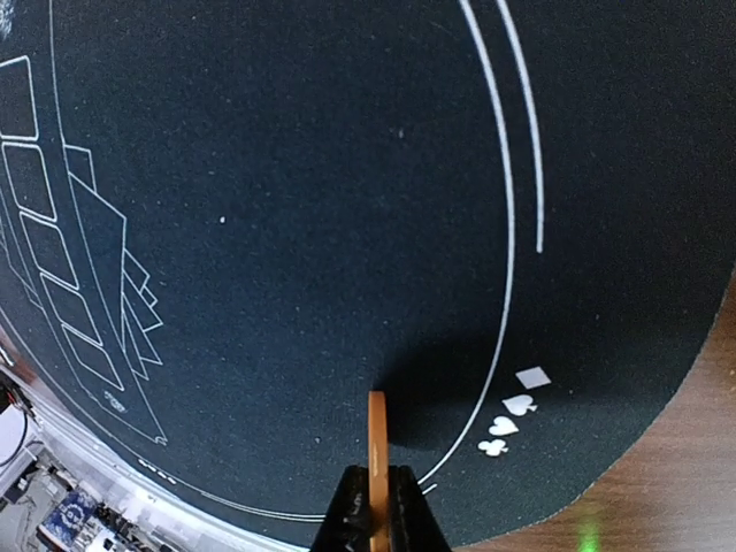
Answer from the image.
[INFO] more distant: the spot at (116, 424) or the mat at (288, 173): the spot at (116, 424)
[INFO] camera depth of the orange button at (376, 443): 3.6 inches
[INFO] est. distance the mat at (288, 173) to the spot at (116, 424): 10.1 inches
